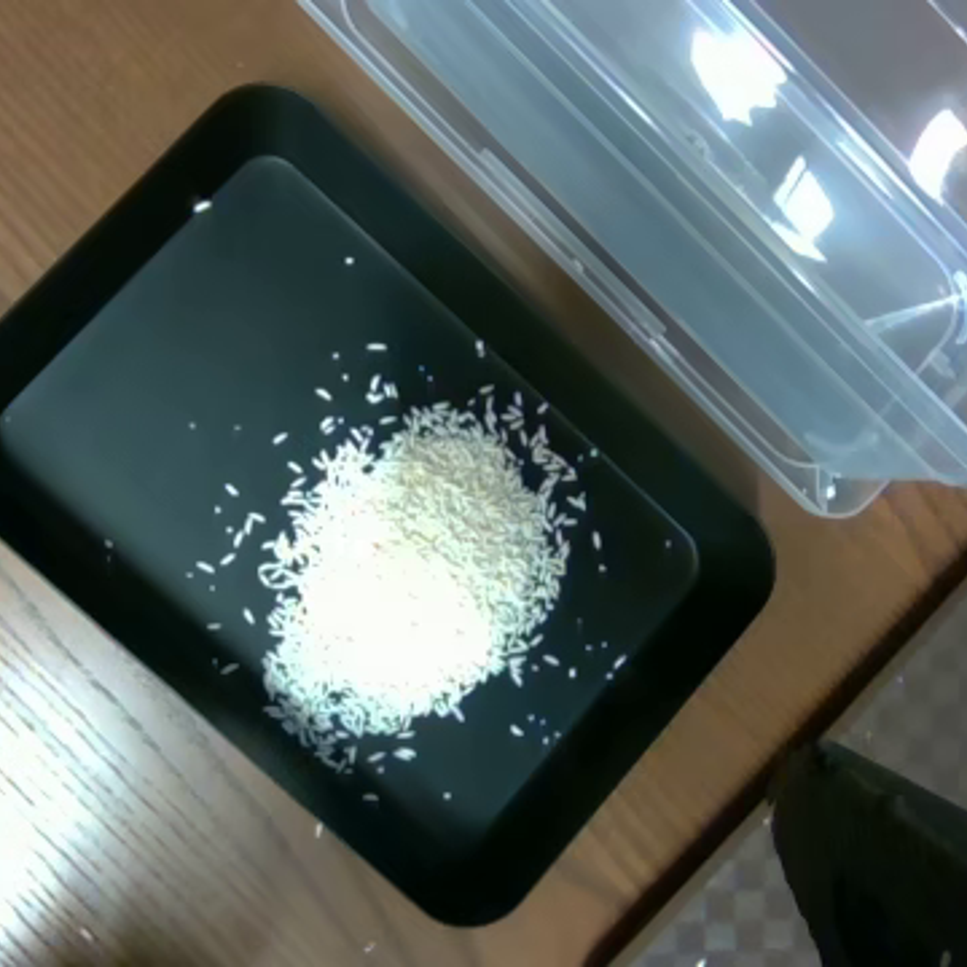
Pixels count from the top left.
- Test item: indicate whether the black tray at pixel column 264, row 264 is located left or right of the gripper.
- left
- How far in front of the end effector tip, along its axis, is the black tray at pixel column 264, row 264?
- approx. 0.281 m
